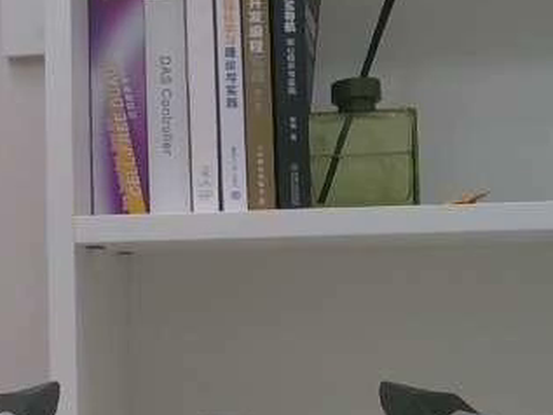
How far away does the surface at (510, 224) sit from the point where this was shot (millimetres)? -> 458 millimetres
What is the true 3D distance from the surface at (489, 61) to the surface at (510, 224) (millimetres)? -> 310 millimetres
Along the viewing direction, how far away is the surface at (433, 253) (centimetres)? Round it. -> 70 centimetres
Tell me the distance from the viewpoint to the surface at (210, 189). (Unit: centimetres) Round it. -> 50 centimetres
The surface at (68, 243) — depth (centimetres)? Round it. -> 43 centimetres
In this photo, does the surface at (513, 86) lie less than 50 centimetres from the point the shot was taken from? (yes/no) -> No
